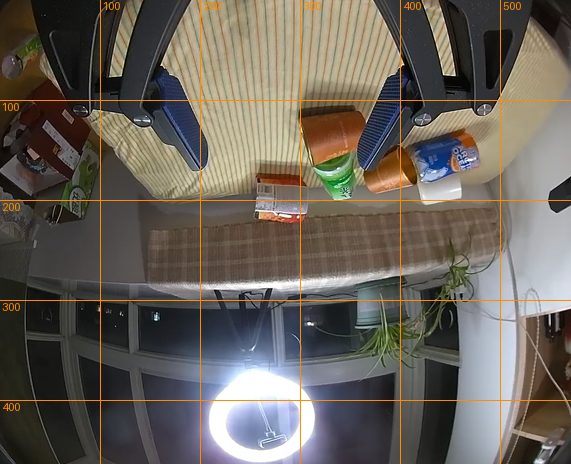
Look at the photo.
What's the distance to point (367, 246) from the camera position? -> 462 mm, roughly.
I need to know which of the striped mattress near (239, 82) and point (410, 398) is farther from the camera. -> Point (410, 398) sits farther back.
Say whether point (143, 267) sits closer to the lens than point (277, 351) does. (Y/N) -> Y
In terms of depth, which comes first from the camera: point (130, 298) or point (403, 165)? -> Point (403, 165) is nearer the lens.
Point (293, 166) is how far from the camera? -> I'd estimate 414 mm.
